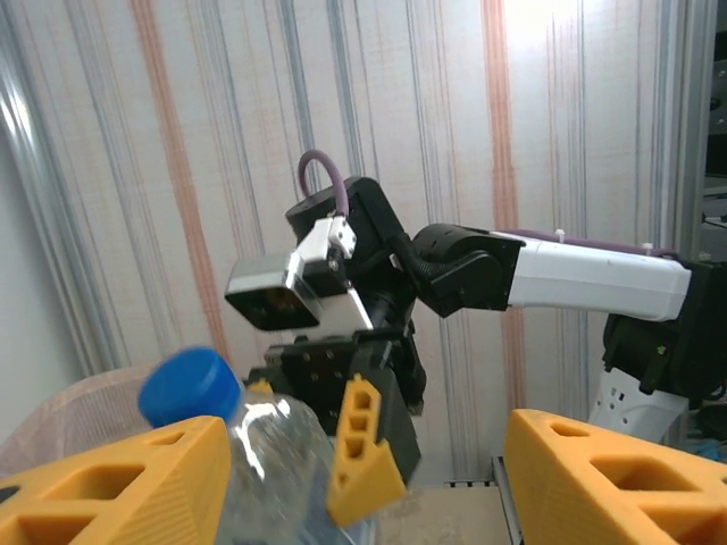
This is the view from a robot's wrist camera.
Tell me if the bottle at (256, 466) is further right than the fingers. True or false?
false
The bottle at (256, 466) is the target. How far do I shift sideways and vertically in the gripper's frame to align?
left by 0.038 metres, down by 0.060 metres
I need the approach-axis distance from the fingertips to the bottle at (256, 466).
approximately 0.041 metres
